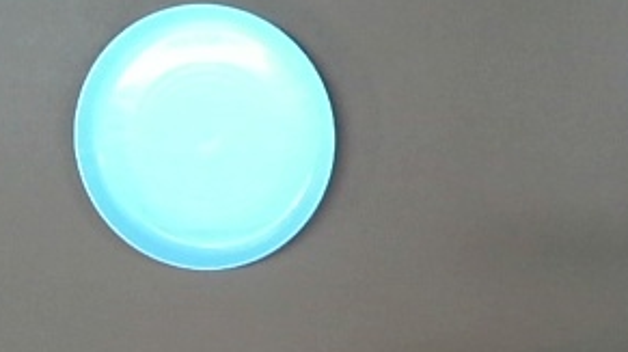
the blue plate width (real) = 188 mm
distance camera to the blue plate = 605 mm
